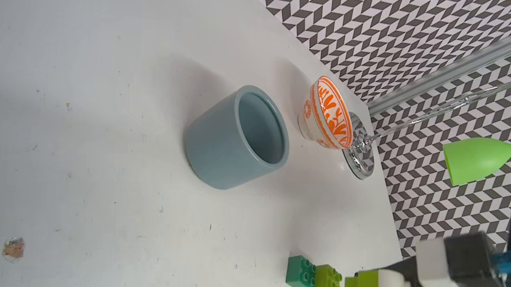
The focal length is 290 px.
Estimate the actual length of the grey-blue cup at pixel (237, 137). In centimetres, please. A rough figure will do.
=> 10
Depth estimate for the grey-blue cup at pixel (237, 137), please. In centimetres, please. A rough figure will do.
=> 24
